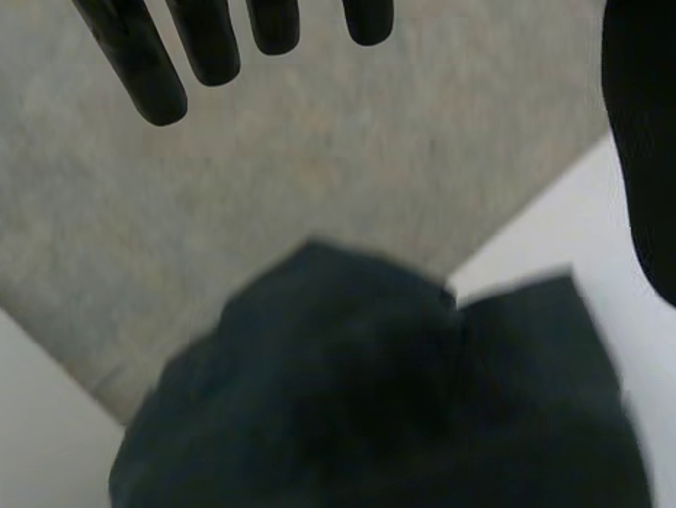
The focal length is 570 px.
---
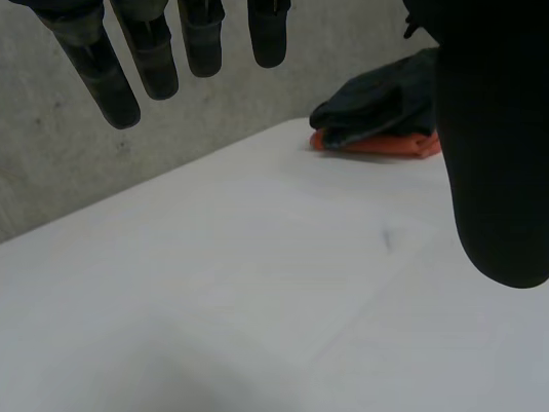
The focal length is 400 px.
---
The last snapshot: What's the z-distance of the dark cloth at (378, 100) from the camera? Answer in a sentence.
The dark cloth at (378, 100) lies at roughly 0.598 m from the camera.
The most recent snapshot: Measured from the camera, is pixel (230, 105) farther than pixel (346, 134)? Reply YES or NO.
YES
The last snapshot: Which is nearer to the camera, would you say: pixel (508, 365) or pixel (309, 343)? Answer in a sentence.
Of pixel (508, 365) and pixel (309, 343), nearest the camera position is pixel (508, 365).
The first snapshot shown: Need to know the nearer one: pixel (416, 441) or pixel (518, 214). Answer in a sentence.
Of pixel (416, 441) and pixel (518, 214), the camera is closer to pixel (416, 441).
